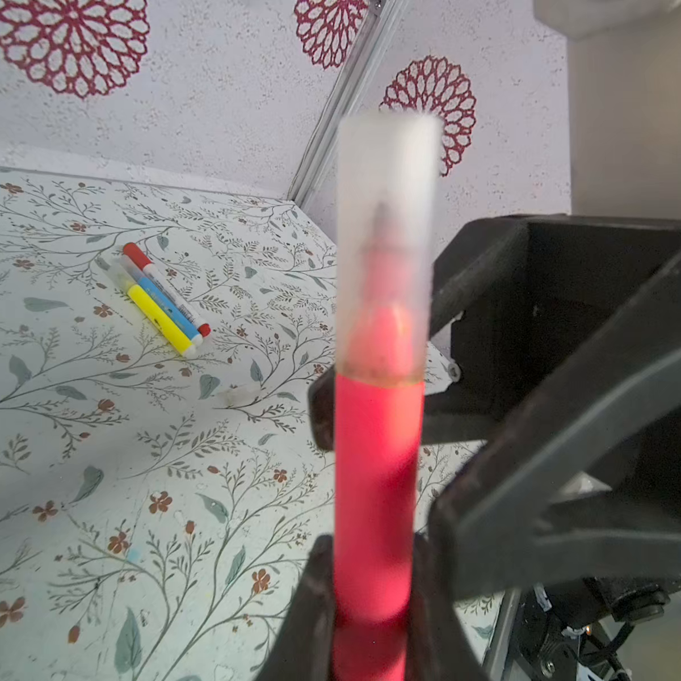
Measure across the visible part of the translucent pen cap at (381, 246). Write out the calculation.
True size: about 1.4 cm
Edges: (337, 244), (431, 250)
Size in the image = sqrt((431 - 337)^2 + (250 - 244)^2) = 94 px
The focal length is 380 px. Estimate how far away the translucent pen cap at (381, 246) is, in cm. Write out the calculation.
Depth = focal length * true size / size in the image = 380 * 1.4 / 94 = 5.7 cm
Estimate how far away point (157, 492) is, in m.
0.300
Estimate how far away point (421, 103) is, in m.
0.720
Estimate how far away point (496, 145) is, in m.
0.666
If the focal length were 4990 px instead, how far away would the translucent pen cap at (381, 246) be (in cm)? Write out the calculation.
Depth = focal length * true size / size in the image = 4990 * 1.4 / 94 = 74.3 cm
